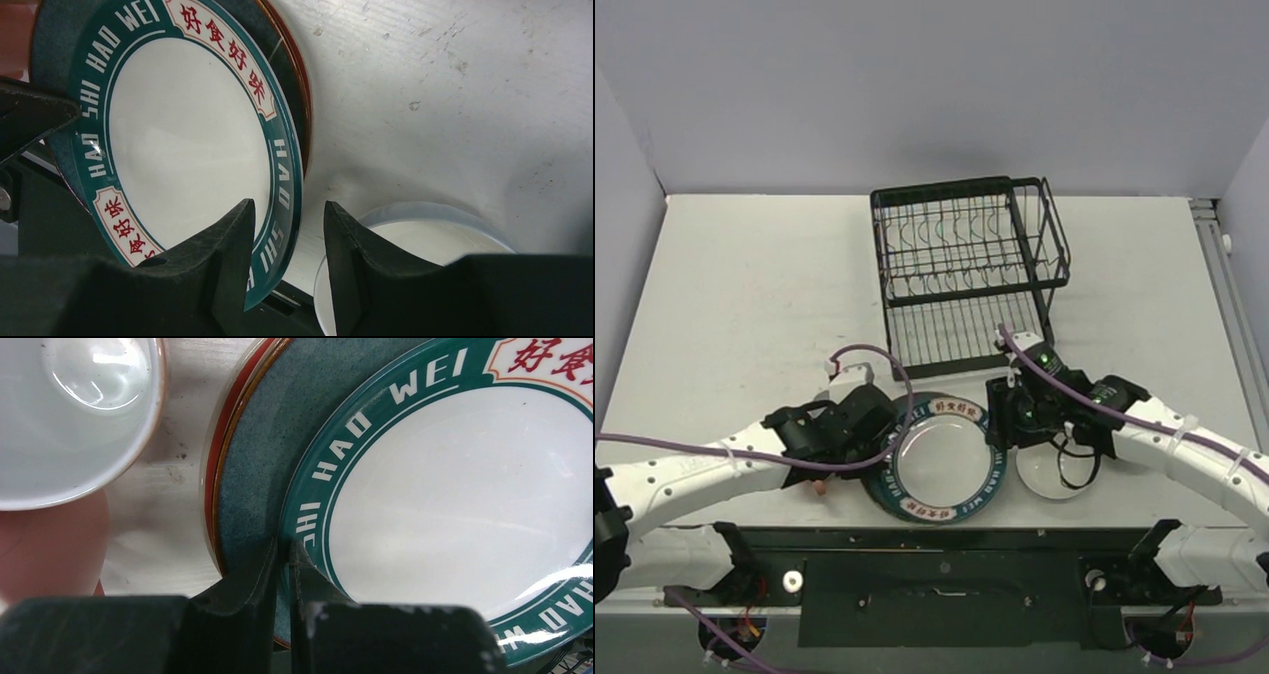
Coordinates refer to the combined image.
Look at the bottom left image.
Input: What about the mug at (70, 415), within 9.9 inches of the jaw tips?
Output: Yes
